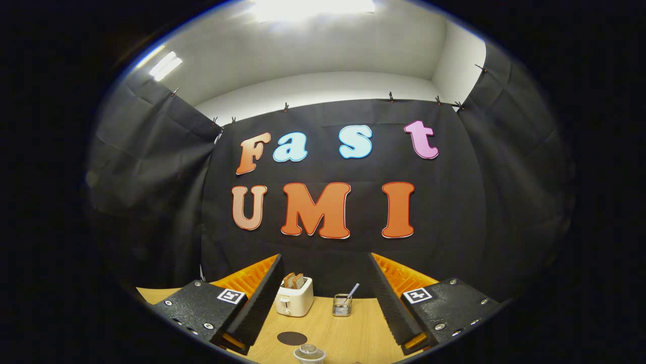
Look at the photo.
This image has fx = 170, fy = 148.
Query: What's the camera depth reading for the cream toaster at (294, 299) (millimeters)?
Result: approximately 438 mm
Query: For my depth test, please say which of the surface at (327, 243) and the surface at (276, 103) is the farther object.
Result: the surface at (276, 103)
Query: How much distance lies between the surface at (276, 103) and the cream toaster at (294, 299), point to point (millimeters)?
Result: approximately 1897 mm
Query: Depth ordering question: the surface at (382, 196) in front of the surface at (325, 96) relative to the camera? (yes/no)
Result: yes
Query: Could you check if the surface at (222, 102) is closer to the camera than 1300 mm? (yes/no)
Result: no
Query: Quick one: depth of the surface at (193, 165) (millimeters)?
Result: approximately 922 mm
